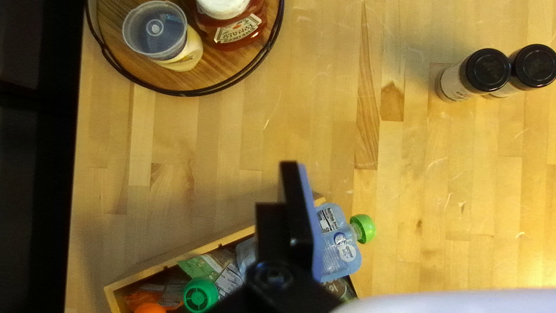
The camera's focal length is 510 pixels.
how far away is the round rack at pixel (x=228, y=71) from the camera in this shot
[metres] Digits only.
0.621

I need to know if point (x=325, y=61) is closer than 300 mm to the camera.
Nope.

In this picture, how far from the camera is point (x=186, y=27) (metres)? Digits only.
0.476

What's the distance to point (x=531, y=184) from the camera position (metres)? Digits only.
0.639

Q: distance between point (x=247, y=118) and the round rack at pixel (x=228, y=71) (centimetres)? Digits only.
6.3

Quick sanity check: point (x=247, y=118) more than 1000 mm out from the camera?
Nope.

